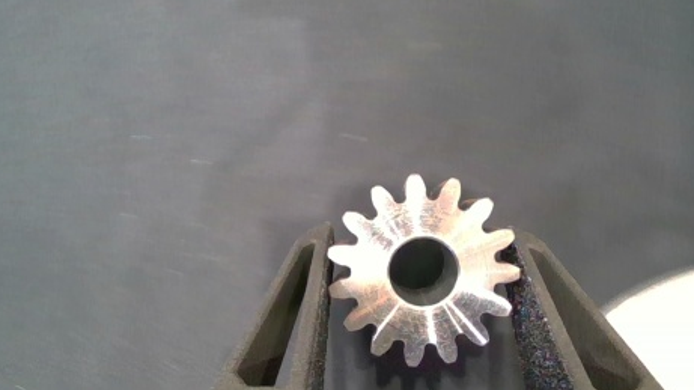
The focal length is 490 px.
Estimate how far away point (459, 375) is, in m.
0.146
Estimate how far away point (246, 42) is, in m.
0.139
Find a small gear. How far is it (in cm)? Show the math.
Location: (431, 288)
Opposite edges: (420, 176), (427, 345)
Apparent size = √((427 − 420)² + (345 − 176)²) = 169 px
Physical size ≈ 3.9 cm
Depth = focal length × physical size / apparent size = 490 × 3.9 / 169 = 11.3 cm
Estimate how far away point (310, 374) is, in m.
0.079
